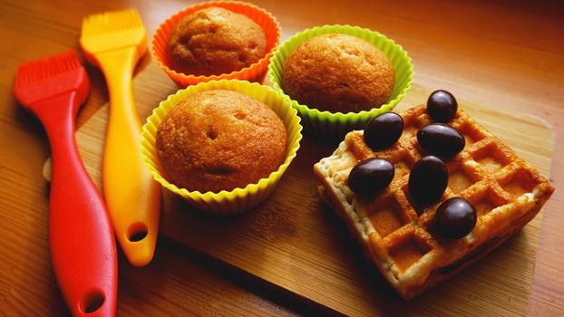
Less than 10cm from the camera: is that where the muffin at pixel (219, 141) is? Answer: no
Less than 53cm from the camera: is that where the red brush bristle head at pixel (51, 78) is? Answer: yes
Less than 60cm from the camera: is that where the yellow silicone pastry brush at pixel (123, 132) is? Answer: yes
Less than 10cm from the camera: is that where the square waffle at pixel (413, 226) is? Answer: no
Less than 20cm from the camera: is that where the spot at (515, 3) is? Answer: no
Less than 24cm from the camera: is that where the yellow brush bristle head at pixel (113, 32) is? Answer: no
